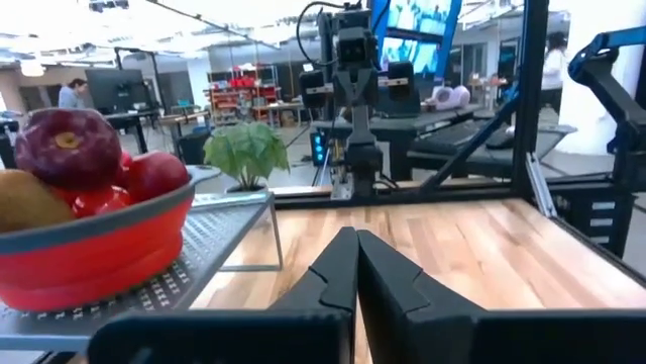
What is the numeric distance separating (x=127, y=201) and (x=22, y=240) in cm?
8.2

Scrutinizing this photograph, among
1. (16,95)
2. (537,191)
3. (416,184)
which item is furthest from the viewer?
(16,95)

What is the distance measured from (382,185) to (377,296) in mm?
775

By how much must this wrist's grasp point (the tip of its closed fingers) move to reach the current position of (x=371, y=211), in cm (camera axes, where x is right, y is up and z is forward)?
(9.5, -4.2, 63.7)

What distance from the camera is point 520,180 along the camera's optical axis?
74.0cm

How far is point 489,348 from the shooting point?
0.036 metres

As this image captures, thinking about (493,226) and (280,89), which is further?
(280,89)

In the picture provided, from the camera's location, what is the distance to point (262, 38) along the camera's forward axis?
180.81 inches

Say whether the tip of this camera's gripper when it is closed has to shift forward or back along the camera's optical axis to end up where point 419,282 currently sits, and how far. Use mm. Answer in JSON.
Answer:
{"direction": "back", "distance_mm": 41}

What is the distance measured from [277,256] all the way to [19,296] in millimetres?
392

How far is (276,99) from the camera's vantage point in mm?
4701

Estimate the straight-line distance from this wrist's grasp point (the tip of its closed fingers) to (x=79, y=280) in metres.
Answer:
0.228

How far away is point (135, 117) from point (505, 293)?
447.7cm

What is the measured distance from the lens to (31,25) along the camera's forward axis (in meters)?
4.183

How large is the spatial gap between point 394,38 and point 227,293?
1.042 meters

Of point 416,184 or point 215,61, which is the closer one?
point 416,184

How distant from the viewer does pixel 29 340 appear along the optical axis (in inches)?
8.66

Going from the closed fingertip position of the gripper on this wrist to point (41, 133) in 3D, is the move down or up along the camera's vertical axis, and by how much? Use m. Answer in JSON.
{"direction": "up", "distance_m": 0.055}

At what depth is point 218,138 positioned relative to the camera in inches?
25.20

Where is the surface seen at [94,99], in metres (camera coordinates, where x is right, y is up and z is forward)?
(-2.630, 0.968, 3.675)

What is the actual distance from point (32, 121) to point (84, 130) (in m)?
0.031

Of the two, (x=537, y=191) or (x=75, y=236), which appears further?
(x=537, y=191)

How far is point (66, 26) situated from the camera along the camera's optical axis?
425.8cm

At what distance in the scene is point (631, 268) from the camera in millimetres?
454

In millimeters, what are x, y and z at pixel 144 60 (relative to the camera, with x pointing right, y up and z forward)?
(-2527, 1740, 4526)

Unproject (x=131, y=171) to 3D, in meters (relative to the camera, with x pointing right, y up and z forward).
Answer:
(-0.168, 0.012, 0.281)

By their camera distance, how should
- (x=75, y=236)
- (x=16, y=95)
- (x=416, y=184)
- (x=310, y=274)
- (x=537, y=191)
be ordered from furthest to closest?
(x=16, y=95) → (x=416, y=184) → (x=537, y=191) → (x=75, y=236) → (x=310, y=274)
